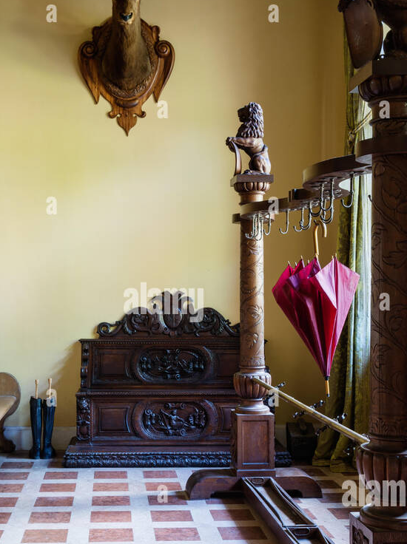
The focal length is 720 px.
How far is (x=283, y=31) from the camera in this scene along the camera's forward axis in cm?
586

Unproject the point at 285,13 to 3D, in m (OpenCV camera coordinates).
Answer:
(0.63, -2.01, 5.87)

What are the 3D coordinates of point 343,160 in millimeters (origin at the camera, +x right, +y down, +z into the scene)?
(473, -375, 2514)

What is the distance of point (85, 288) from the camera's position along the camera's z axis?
18.4 feet

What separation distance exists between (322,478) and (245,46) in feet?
11.0

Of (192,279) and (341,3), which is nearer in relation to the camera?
(341,3)

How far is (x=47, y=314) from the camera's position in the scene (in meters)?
5.57

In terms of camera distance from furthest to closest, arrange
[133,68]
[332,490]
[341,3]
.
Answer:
1. [133,68]
2. [332,490]
3. [341,3]

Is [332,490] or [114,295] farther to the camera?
[114,295]

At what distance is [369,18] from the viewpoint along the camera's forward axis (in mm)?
2275

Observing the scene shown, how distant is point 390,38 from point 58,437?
416 centimetres

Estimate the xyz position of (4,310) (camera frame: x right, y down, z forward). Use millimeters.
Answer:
(-1561, 299, 5543)

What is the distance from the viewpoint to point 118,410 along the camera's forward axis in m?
5.20

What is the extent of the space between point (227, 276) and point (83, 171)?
1.39 m

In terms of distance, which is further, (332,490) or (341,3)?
(332,490)

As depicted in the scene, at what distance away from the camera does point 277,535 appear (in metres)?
3.42

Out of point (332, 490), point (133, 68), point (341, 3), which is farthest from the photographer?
point (133, 68)

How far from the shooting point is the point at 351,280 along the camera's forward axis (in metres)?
3.01

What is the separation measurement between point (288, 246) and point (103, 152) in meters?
1.63

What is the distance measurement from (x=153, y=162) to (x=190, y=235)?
632 millimetres

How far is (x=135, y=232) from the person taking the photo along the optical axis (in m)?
5.66

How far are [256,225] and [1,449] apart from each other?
270 cm

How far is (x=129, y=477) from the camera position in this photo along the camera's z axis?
4.76 meters
